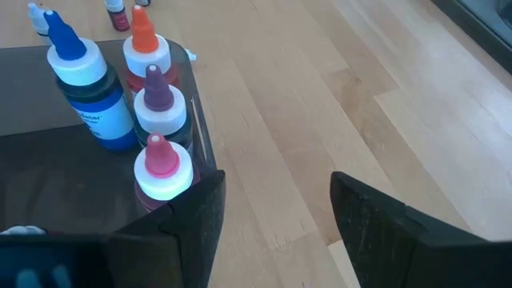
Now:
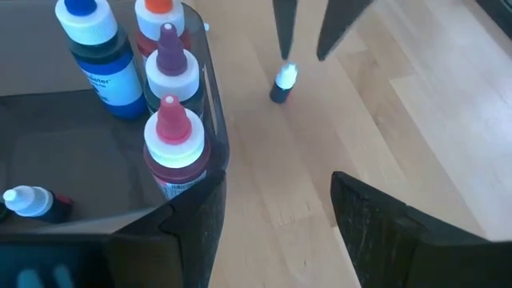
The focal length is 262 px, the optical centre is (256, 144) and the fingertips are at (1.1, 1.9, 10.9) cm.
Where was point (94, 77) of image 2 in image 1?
[85, 114]
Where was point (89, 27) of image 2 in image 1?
[79, 70]
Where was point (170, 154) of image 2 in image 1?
[159, 188]
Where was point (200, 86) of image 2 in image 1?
[187, 118]
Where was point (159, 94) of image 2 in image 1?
[148, 129]
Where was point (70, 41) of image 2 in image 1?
[62, 83]
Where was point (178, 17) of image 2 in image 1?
[165, 54]
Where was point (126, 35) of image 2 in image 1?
[116, 73]
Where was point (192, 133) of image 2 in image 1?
[180, 166]
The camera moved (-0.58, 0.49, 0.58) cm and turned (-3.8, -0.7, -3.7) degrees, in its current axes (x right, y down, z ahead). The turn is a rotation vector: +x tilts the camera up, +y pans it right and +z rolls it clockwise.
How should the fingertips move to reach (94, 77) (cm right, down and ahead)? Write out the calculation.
Match in image 1: (85, 114)
Lens distortion: small
Corrected for the turn = (85, 114) rotated by (3.8, 0.7, 3.7) degrees = (90, 86)
Shift in y = 86 - 77 = 9 px, too small to triangulate
Estimated depth ≈ 16.9 cm
Right of the camera ≈ -10.6 cm
Down from the camera ≈ -4.4 cm
From the fingertips = (right, down, depth) - fingertips = (-10.6, -4.4, 16.9) - (1.1, 1.9, 10.9) = (-11.7, -6.3, 6.0) cm
If I closed now, would that point be between the fingertips? no
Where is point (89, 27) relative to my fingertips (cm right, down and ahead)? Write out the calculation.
Match in image 1: (79, 70)
Lens distortion: small
Corrected for the turn = (79, 70) rotated by (3.8, 0.7, 3.7) degrees = (85, 40)
Shift in y = 40 - 27 = 13 px
Pixels from centre = 40 - 144 = -104 px
Depth = (focal length × move down - pixels from centre × move ahead) / shift = (262 × 0.49 - (-104) × 0.58) / 13 = (128.38 - (-60.32)) / 13 = 188.7 / 13 = 14.5 cm
Right of the camera ≈ -9.4 cm
Down from the camera ≈ -6.6 cm
From the fingertips = (right, down, depth) - fingertips = (-9.4, -6.6, 14.5) - (1.1, 1.9, 10.9) = (-10.5, -8.5, 3.6) cm
If I closed now, would that point be between the fingertips? no
